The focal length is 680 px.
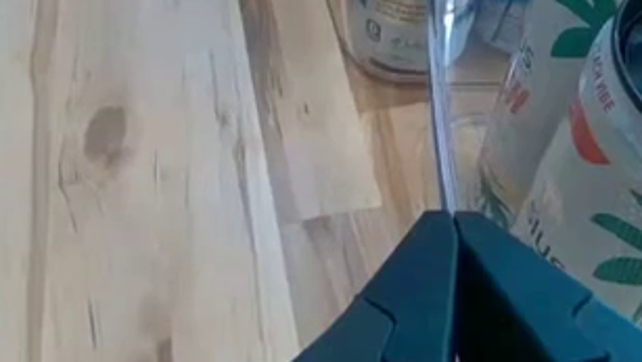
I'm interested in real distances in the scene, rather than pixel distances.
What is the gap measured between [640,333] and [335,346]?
3.0 centimetres

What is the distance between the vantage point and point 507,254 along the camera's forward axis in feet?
0.282

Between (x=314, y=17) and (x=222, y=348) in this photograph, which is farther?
(x=314, y=17)

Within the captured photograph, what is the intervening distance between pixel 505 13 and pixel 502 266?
244 mm

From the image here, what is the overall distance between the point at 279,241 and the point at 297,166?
0.036 metres

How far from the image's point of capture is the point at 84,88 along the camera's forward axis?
319mm

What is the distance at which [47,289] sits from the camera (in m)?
0.267

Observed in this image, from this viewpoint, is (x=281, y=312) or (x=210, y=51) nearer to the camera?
(x=281, y=312)

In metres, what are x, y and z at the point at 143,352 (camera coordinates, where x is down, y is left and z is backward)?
(0.060, 0.062, -0.254)

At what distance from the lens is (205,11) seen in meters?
0.346

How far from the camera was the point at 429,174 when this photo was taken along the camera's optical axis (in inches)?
11.52

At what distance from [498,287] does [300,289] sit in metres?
0.193

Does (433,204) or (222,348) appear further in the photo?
(433,204)

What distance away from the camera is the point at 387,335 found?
0.066 meters

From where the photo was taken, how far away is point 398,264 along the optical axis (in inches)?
3.31

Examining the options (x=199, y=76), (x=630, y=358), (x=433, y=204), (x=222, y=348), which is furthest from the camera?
(x=199, y=76)

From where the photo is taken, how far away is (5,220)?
0.927 feet

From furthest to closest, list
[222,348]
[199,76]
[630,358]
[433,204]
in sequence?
[199,76], [433,204], [222,348], [630,358]

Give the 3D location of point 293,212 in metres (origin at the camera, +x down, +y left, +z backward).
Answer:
(0.012, 0.010, -0.283)

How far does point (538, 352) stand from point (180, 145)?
25.4cm

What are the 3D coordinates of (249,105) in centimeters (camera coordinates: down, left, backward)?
(-3.5, 3.1, -31.3)

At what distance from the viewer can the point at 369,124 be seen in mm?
307
